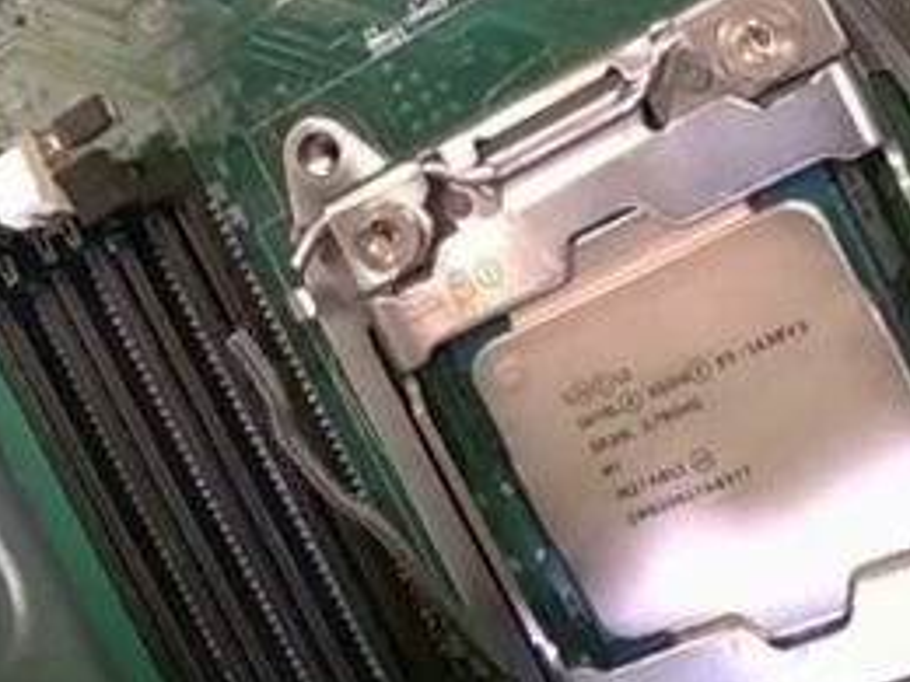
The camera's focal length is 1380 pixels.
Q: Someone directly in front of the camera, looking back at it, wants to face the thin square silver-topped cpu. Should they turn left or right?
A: Left.
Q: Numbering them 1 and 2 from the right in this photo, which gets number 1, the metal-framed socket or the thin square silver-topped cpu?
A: The thin square silver-topped cpu.
